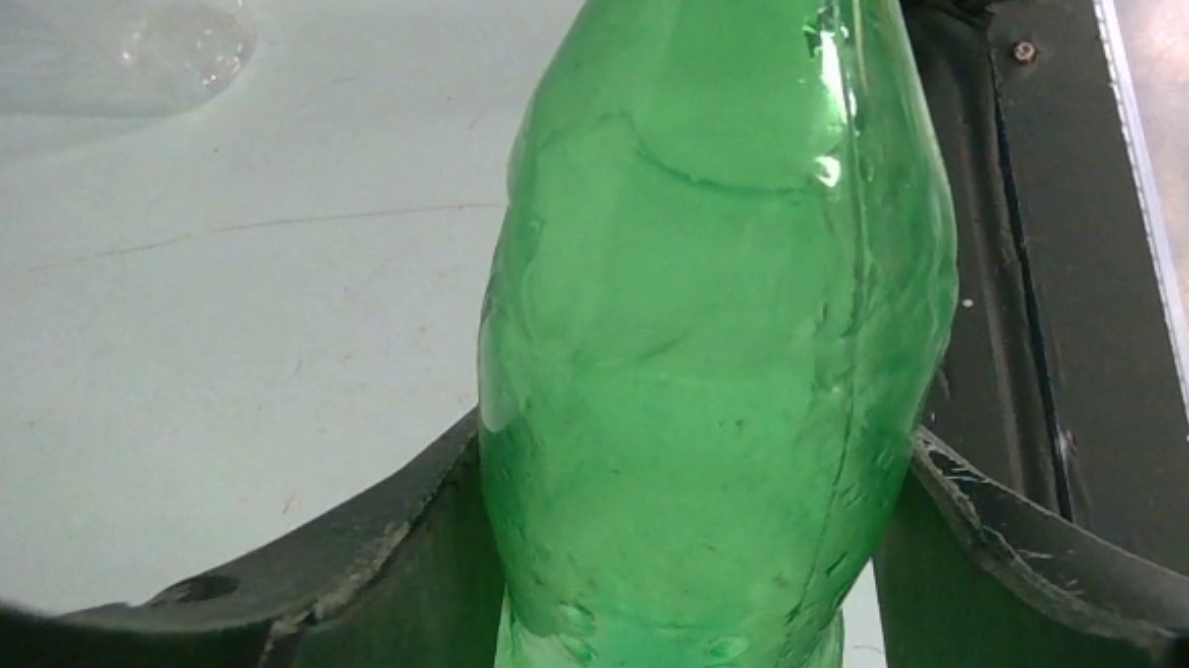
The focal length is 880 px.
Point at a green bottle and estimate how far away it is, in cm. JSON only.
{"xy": [721, 296], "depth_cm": 8.6}
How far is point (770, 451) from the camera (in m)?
0.093
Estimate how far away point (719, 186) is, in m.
0.085
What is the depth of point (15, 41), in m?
0.387
